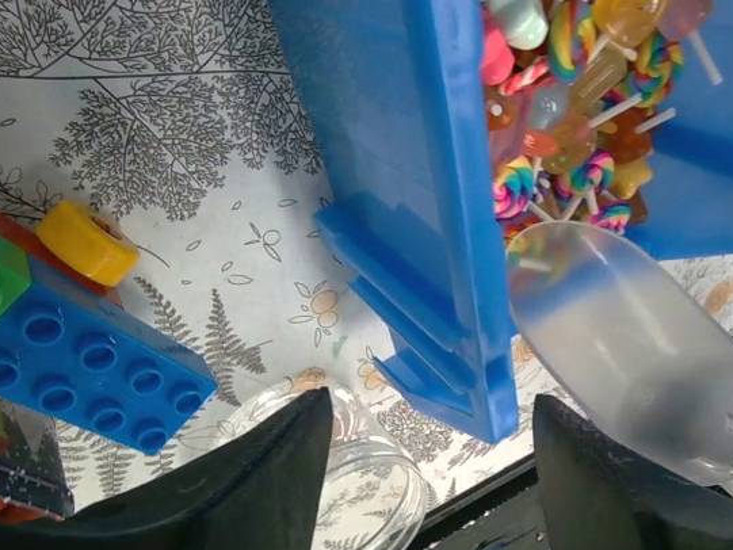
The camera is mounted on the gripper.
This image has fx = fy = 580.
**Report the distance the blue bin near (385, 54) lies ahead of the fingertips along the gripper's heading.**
4.5cm.

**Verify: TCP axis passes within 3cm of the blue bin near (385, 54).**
No.

